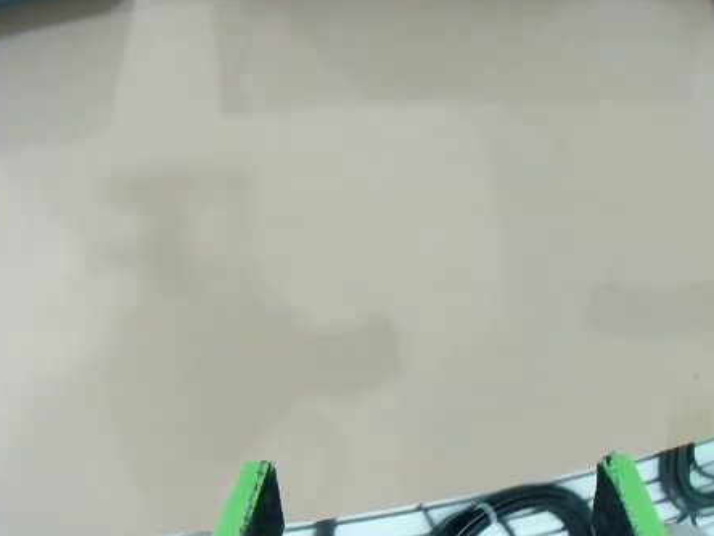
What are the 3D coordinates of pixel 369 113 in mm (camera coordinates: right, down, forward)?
(6, -84, 311)

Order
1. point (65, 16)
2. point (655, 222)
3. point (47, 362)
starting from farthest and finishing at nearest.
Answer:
point (655, 222), point (47, 362), point (65, 16)

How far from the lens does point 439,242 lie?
1.063 feet

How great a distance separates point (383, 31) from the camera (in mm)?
305

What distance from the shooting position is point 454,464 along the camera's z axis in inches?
13.47

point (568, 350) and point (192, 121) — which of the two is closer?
point (192, 121)

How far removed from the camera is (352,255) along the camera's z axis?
32.0cm

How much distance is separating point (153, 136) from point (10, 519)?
26.7cm

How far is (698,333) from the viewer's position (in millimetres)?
350

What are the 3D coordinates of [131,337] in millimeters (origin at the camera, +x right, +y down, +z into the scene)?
(-129, 37, 313)

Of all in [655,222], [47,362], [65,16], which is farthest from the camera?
[655,222]

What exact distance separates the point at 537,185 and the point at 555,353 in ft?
0.34

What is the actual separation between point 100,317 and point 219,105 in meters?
0.14

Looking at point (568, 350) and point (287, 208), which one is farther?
point (568, 350)

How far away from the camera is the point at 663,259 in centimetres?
34.0

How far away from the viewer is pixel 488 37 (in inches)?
12.24

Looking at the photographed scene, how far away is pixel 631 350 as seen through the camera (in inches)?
13.61

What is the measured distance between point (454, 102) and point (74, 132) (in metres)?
0.21

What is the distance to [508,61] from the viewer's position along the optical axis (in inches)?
12.37

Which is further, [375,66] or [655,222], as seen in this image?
[655,222]

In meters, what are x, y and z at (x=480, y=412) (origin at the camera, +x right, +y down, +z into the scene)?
(0.074, 0.088, 0.340)

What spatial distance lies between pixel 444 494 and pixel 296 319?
0.15m

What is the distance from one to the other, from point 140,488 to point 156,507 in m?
0.02
